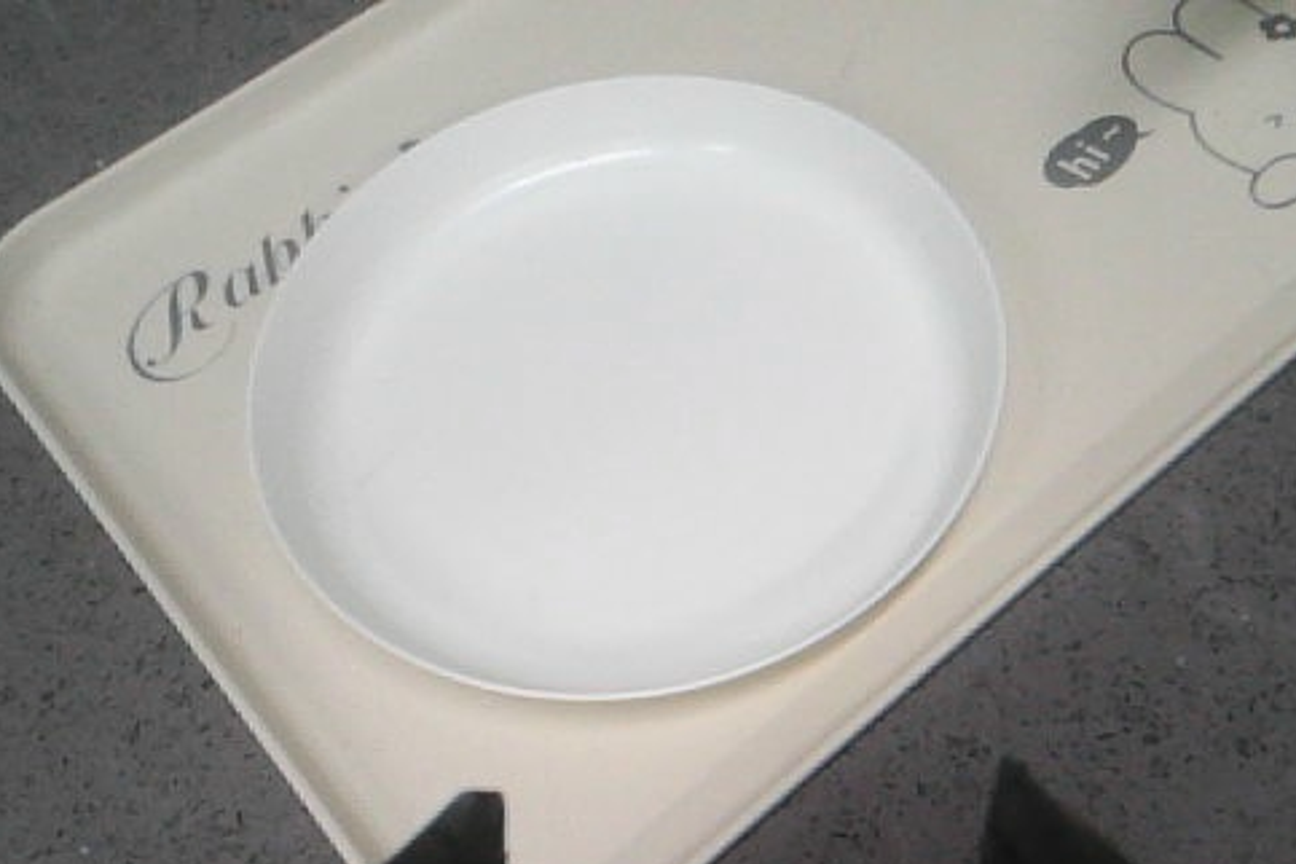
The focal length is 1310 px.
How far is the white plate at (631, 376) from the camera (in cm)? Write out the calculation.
True size ~ 18.3 cm
Edge pixels: (253, 387), (999, 387)
Apparent size = 999 - 253 = 746 px
Distance = focal length * true size / apparent size = 1310 * 18.3 / 746 = 32.1 cm
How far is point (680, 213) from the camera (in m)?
0.36
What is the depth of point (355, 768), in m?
0.30
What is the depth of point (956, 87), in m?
0.38
